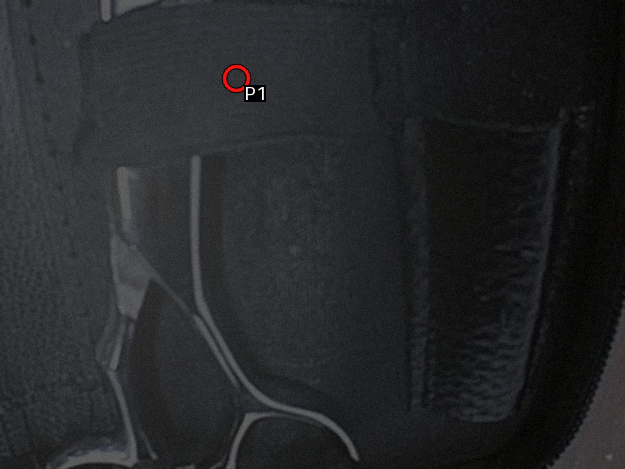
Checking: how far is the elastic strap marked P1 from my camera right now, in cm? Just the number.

7.7

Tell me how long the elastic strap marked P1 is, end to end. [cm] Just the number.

4.2

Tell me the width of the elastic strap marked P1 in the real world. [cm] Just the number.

1.9

